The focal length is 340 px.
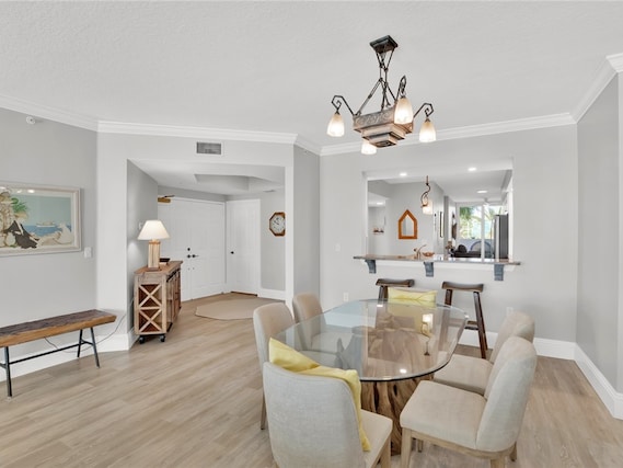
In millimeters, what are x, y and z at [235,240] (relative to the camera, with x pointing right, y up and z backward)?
(-1659, -145, -7339)

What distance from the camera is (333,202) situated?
486cm

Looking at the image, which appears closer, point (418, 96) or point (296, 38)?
point (296, 38)

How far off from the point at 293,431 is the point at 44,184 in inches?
138

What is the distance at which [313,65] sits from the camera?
248 centimetres

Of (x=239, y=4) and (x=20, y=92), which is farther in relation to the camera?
(x=20, y=92)

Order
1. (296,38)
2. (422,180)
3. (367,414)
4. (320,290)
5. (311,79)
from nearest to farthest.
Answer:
(367,414), (296,38), (311,79), (320,290), (422,180)

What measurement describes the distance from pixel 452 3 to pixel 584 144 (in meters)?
2.43

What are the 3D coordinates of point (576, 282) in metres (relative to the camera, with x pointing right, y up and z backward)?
(2.76, -0.50, -3.55)

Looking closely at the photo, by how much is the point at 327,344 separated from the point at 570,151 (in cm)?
334

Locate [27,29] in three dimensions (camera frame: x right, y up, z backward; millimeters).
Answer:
(-1724, 1243, -2017)

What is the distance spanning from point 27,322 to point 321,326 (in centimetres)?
279

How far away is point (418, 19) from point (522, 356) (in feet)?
6.04

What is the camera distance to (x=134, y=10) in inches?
72.7

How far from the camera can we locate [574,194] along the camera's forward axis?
355cm

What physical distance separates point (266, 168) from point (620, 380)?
3.88 m

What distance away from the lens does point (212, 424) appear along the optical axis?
237 centimetres

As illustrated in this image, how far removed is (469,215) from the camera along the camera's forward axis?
1247 cm

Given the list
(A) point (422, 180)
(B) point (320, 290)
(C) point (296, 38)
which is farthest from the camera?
(A) point (422, 180)

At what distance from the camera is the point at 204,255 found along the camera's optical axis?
6865mm

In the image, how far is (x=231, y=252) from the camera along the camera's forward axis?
24.2 feet

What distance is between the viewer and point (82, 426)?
2.33m
